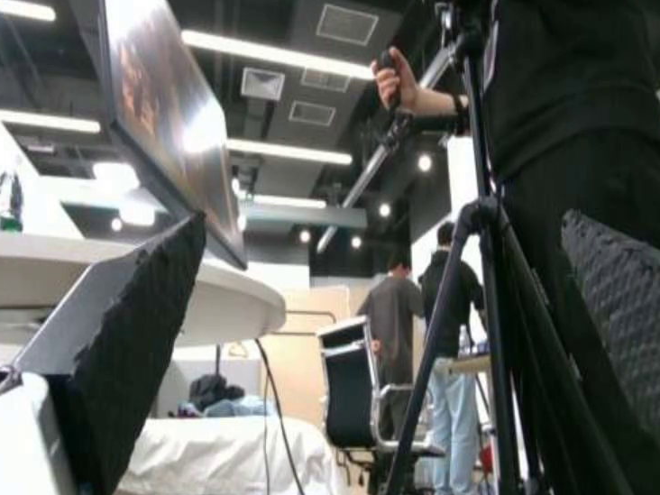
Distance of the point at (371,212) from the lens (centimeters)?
Around 744.2 centimeters.

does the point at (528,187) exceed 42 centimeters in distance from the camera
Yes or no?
yes

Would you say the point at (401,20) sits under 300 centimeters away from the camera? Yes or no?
no

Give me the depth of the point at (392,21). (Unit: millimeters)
It's about 4827 millimeters away.

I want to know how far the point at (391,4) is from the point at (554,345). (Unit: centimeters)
About 454.9 centimeters, straight-line.

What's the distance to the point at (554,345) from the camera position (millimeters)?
Around 655 millimeters.

